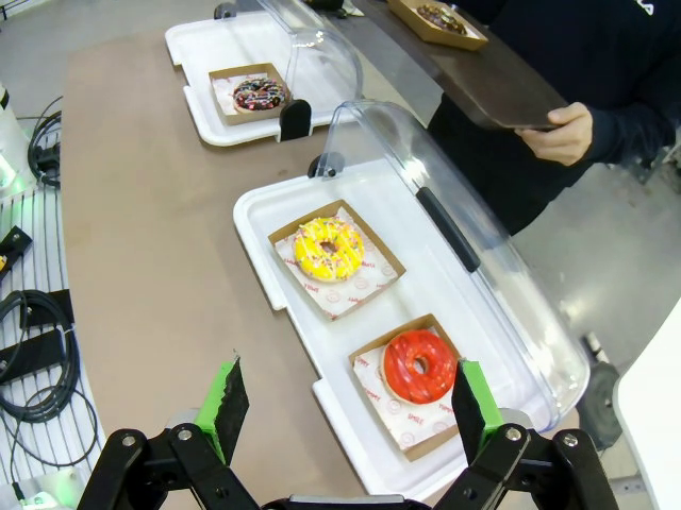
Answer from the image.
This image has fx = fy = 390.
Planning a pinch grasp on the yellow donut at (x=327, y=244): how wide is it?
1. 9 centimetres
2. 30 centimetres
3. 17 centimetres
1.
Please report the distance between the lens and the red-glazed donut at (x=412, y=350).
1. 77 centimetres
2. 45 centimetres
2.
What's the straight distance from the red-glazed donut at (x=412, y=350) over to the yellow donut at (x=327, y=244)?
1. 37 centimetres
2. 54 centimetres
3. 18 centimetres
4. 26 centimetres
3.
What depth does the camera see the brown paper box at (x=427, y=31) at?
1. 124 centimetres
2. 79 centimetres
3. 50 centimetres
4. 32 centimetres
3.
